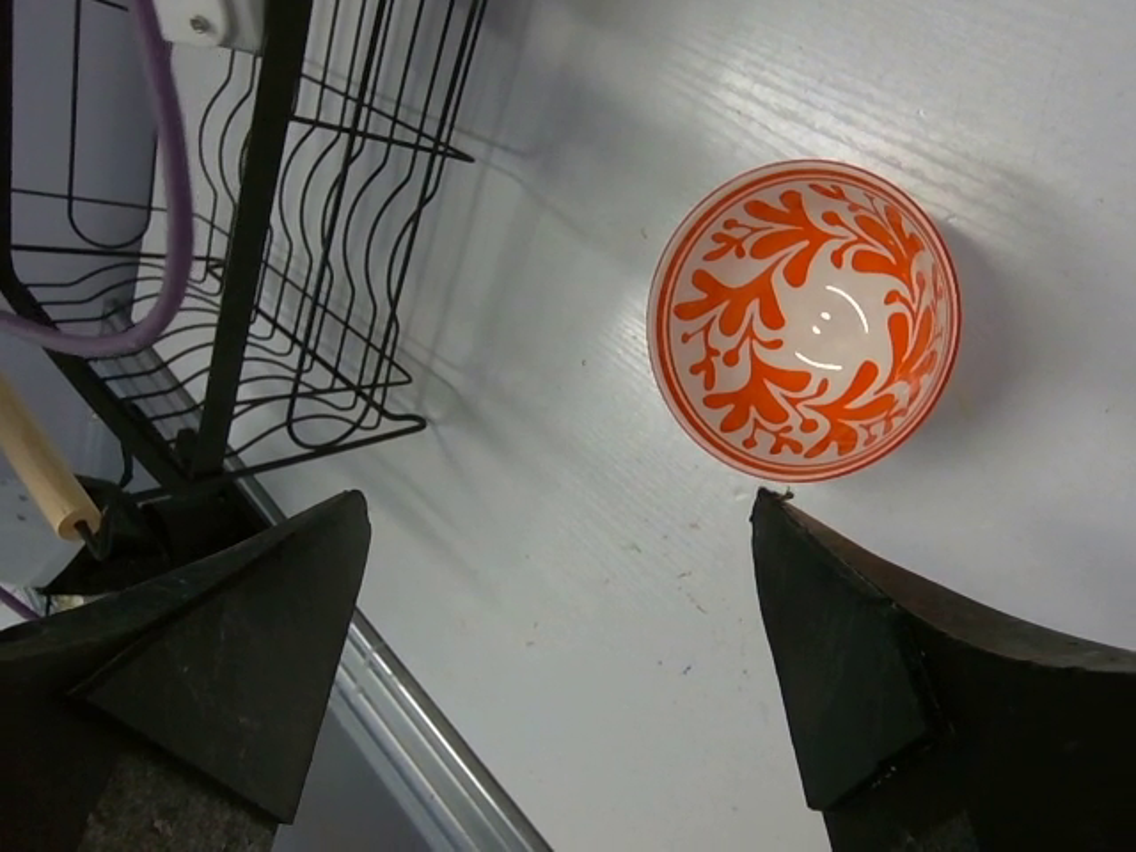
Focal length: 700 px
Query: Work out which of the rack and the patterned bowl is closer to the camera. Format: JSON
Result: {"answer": "patterned bowl"}
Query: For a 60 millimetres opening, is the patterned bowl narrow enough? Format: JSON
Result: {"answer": false}
